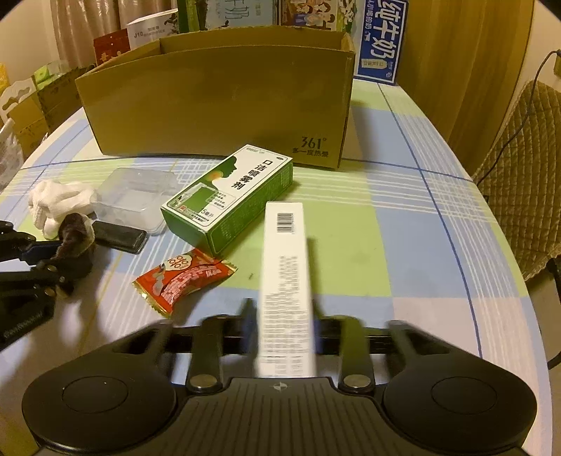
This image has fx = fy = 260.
Which one is closer to the lens, the long white carton at pixel (285, 253) or the open cardboard box at pixel (217, 105), in this image?
(A) the long white carton
(B) the open cardboard box
Answer:
A
310 mm: is the scrunchie at pixel (75, 232) farther than that from the camera?
(A) No
(B) Yes
Answer:
A
The point at (421, 67) or the green-white medicine box at pixel (228, 196): which one is farther away from the camera?
(A) the point at (421, 67)
(B) the green-white medicine box at pixel (228, 196)
Answer:
A
What is the Euclidean distance between the open cardboard box at pixel (217, 105) and the white cloth at pixel (56, 203)?
(A) 93 mm
(B) 191 mm
Answer:
B
Report the depth value at the red candy packet at pixel (182, 281).
(A) 39 mm
(B) 63 mm
(C) 102 mm
(D) 165 mm
Answer:
D
The checked tablecloth at pixel (403, 246) is it farther from camera than the point at (319, 343)?
(A) No
(B) Yes
Answer:
B
